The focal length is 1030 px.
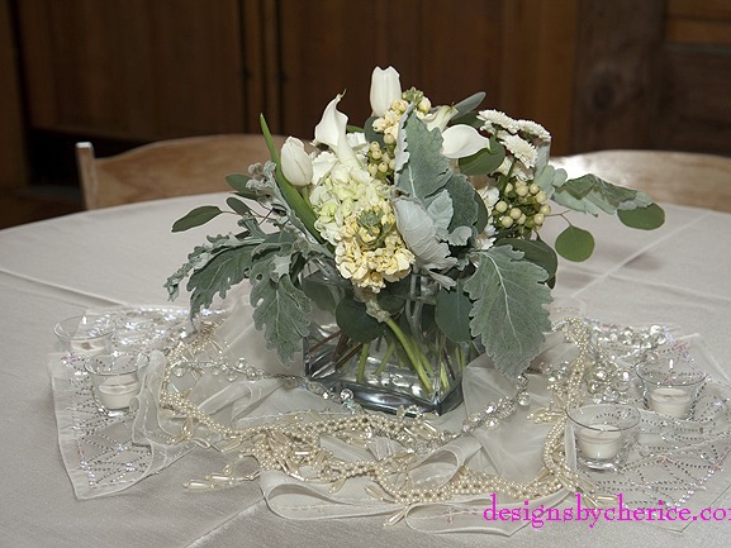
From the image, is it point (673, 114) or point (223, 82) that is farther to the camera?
point (223, 82)

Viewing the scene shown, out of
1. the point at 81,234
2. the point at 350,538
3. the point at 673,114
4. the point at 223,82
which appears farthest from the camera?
the point at 223,82

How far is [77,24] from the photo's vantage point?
13.6 ft

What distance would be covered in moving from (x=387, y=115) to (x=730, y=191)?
114 centimetres

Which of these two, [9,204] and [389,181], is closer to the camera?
[389,181]

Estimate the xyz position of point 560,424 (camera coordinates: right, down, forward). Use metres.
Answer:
(0.18, 0.14, 0.93)

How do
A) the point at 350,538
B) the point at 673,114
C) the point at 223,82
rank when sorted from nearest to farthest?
the point at 350,538 → the point at 673,114 → the point at 223,82

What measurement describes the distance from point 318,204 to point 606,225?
0.80m

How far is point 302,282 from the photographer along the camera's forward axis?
954mm

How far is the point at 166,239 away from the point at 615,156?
0.85 meters

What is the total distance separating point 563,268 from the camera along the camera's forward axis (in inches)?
55.0

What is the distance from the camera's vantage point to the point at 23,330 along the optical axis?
3.94 feet

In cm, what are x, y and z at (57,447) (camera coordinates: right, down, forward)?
(-28, 16, 95)

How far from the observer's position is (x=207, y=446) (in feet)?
3.10

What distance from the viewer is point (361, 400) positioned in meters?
0.98

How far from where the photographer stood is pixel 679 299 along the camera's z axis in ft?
4.29

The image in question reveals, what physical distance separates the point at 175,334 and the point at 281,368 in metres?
0.17

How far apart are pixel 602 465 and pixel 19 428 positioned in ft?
1.77

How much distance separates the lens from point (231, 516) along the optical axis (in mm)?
844

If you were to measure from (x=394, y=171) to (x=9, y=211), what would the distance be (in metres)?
3.57

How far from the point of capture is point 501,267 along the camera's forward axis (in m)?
0.87

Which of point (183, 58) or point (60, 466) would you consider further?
point (183, 58)

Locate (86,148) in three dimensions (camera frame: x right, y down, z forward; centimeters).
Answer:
(-49, -22, 182)
